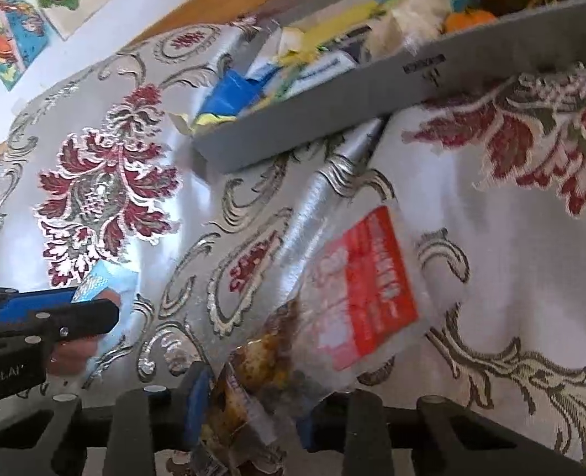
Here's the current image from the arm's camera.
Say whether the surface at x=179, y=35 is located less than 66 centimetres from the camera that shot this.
yes
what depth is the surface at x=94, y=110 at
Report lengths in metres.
Estimated at 0.370 metres.
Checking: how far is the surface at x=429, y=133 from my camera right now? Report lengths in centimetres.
About 19.6 centimetres.
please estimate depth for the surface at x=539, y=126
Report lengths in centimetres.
Roughly 15.8 centimetres.
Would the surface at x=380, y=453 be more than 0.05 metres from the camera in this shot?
yes
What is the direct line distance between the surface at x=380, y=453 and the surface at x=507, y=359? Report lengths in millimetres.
Close to 94 millimetres.
